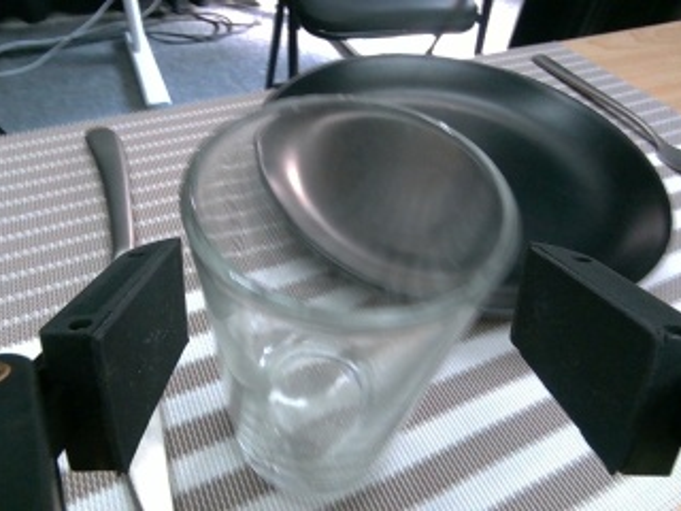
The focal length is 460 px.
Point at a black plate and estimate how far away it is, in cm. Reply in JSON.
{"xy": [586, 186], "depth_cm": 25.0}
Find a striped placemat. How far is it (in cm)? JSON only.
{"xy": [488, 452], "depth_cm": 16.6}
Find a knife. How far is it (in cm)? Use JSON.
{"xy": [147, 475], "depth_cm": 15.1}
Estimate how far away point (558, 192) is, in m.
0.251
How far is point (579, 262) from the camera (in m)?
0.087
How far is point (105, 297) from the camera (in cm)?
7.5
